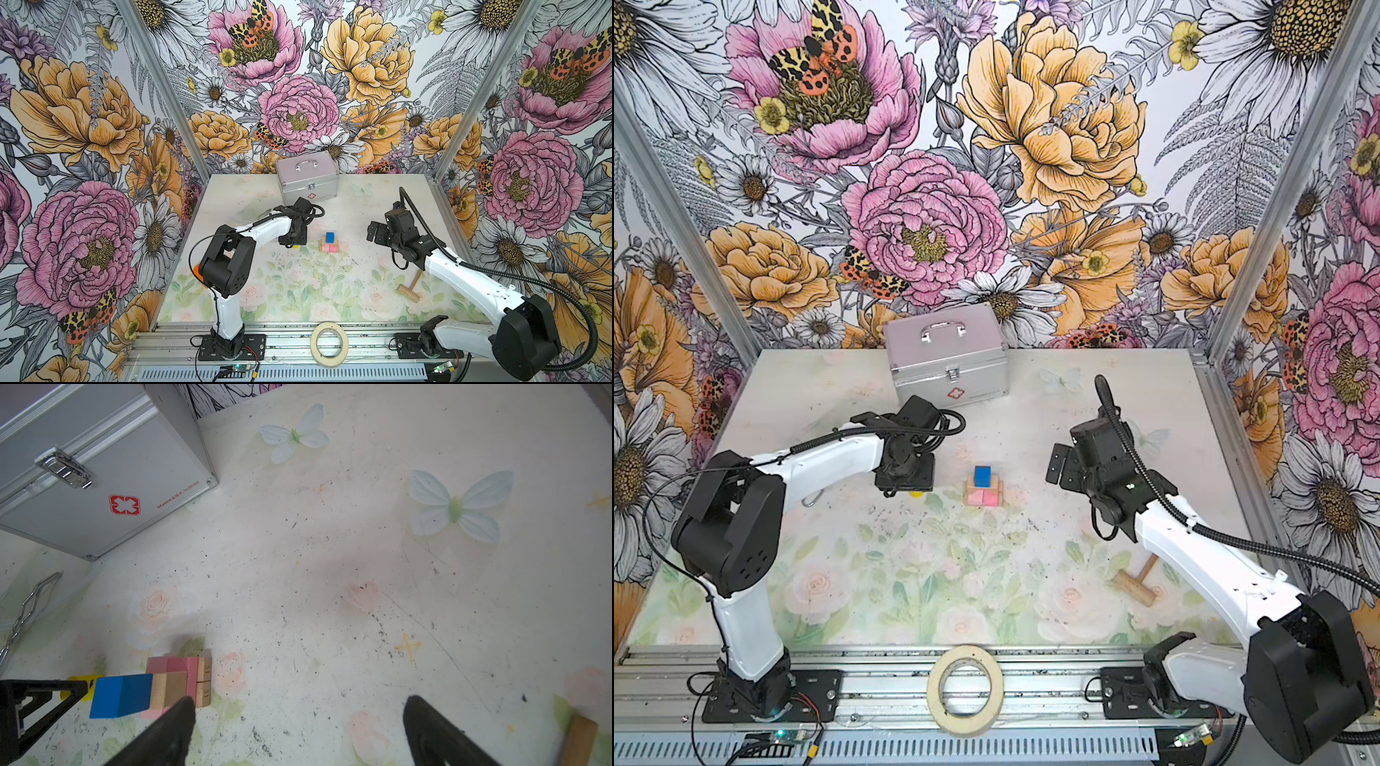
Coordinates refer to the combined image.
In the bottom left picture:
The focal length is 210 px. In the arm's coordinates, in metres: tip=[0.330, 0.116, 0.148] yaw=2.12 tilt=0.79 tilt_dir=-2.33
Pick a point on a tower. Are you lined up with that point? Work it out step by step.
Tower: at (169, 689)
Where the gripper would land if lowered vertically: (332, 677)
Error right in the image: about -0.151 m
Error up in the image: about -0.009 m
Image right, in the arm's axes = (cos(yaw), sin(yaw)) = (cos(2.12), sin(2.12)) = (-0.522, 0.853)
Image up, in the arm's axes = (-sin(yaw), cos(yaw)) = (-0.853, -0.522)
Move = error right * image right + error up * image up = -0.151 * (-0.522, 0.853) + (-0.009) * (-0.853, -0.522) = (0.086, -0.124) m
Target = tip + move = (0.330, 0.116) + (0.086, -0.124) = (0.416, -0.008) m
Length of the move = sqrt(0.086^2 + (-0.124)^2) = 0.151 m
Lined up (within 0.02 m)? 0.151 >= 0.02, so no
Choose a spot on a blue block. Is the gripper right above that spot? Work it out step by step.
Blue block: at (120, 695)
Where the gripper would land if lowered vertically: (332, 677)
Error right in the image: about -0.165 m
Error up in the image: about -0.008 m
Image right, in the arm's axes = (cos(yaw), sin(yaw)) = (cos(2.12), sin(2.12)) = (-0.522, 0.853)
Image up, in the arm's axes = (-sin(yaw), cos(yaw)) = (-0.853, -0.522)
Move = error right * image right + error up * image up = -0.165 * (-0.522, 0.853) + (-0.008) * (-0.853, -0.522) = (0.093, -0.137) m
Target = tip + move = (0.330, 0.116) + (0.093, -0.137) = (0.423, -0.021) m
Length of the move = sqrt(0.093^2 + (-0.137)^2) = 0.166 m
Lined up (within 0.02 m)? 0.166 >= 0.02, so no
